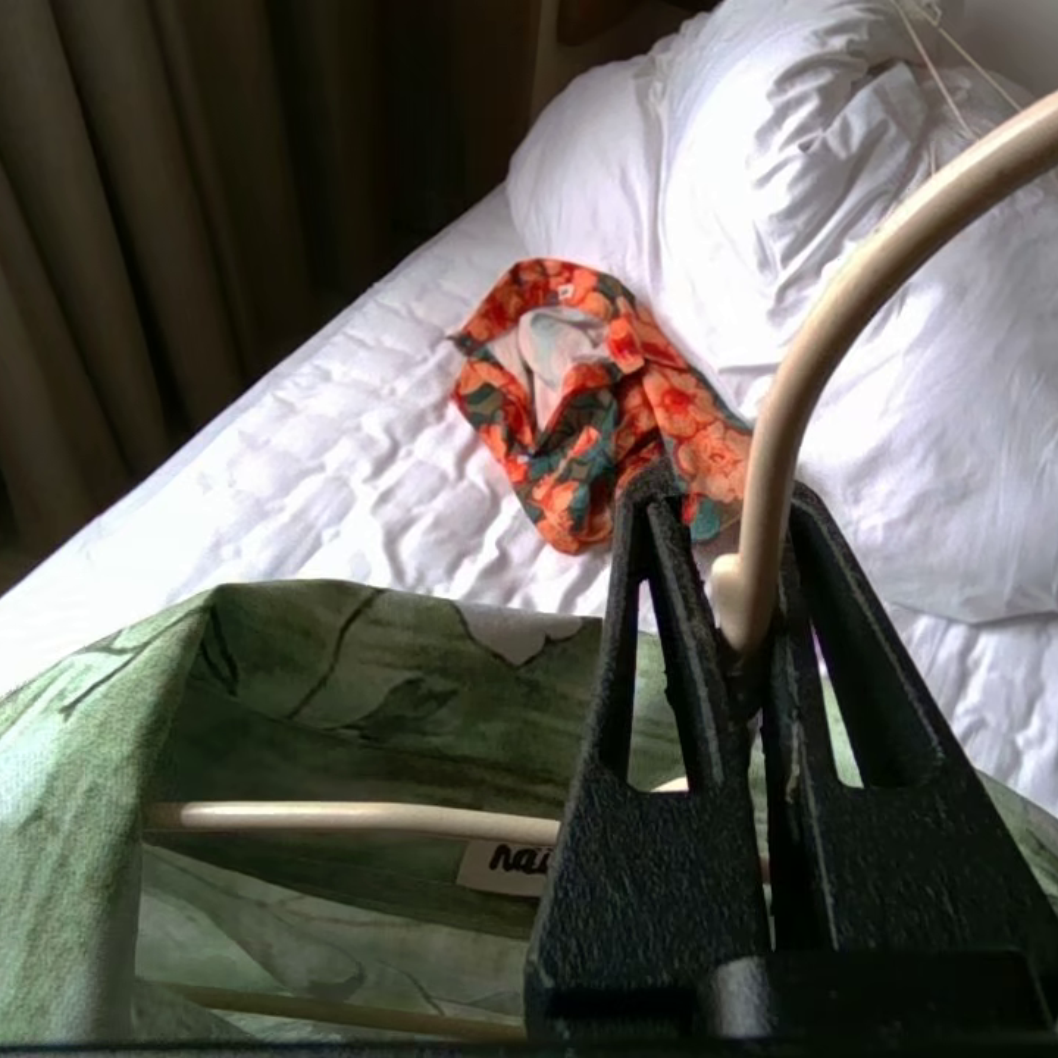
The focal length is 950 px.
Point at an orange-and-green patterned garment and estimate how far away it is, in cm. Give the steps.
Position in the image: (591, 397)
Opposite edges: (511, 488), (677, 349)
Span in the image = √((677 − 511)² + (488 − 349)²) = 217 px
Physical span ≈ 23.0 cm
Depth = focal length × physical span ÷ span in the image = 950 × 23.0 ÷ 217 = 100.7 cm
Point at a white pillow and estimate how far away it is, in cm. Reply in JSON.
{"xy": [1032, 412], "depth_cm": 88.3}
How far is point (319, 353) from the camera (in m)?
1.107
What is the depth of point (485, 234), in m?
1.294
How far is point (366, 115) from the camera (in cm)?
184.0
